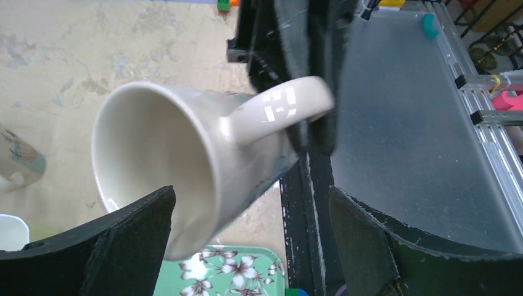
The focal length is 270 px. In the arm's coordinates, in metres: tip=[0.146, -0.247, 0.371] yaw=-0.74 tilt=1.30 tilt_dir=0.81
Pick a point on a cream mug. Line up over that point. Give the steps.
Cream mug: at (213, 156)
Going straight down, the gripper lands at: (251, 193)
Offset right in the image ≈ -0.019 m
Offset up in the image ≈ 0.003 m
Image right, in the arm's axes = (cos(yaw), sin(yaw)) = (cos(-0.74), sin(-0.74)) = (0.738, -0.674)
Image up, in the arm's axes = (-sin(yaw), cos(yaw)) = (0.674, 0.738)
Move = offset right * image right + offset up * image up = -0.019 * (0.738, -0.674) + 0.003 * (0.674, 0.738) = (-0.012, 0.015) m
New position = tip + move = (0.146, -0.247) + (-0.012, 0.015) = (0.134, -0.232) m
Distance to move = sqrt((-0.012)^2 + 0.015^2) = 0.019 m
Lined up to begin with (within 0.02 m)? 0.019 < 0.02, so yes
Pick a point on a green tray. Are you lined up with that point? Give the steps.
Green tray: at (231, 271)
Going straight down, the gripper lands at: (251, 193)
Offset right in the image ≈ -0.012 m
Offset up in the image ≈ -0.030 m
Image right, in the arm's axes = (cos(yaw), sin(yaw)) = (cos(-0.74), sin(-0.74)) = (0.738, -0.674)
Image up, in the arm's axes = (-sin(yaw), cos(yaw)) = (0.674, 0.738)
Move = offset right * image right + offset up * image up = -0.012 * (0.738, -0.674) + (-0.030) * (0.674, 0.738) = (-0.029, -0.014) m
New position = tip + move = (0.146, -0.247) + (-0.029, -0.014) = (0.117, -0.261) m
Distance to move = sqrt((-0.029)^2 + (-0.014)^2) = 0.032 m
Lined up (within 0.02 m)? 0.032 >= 0.02, so no
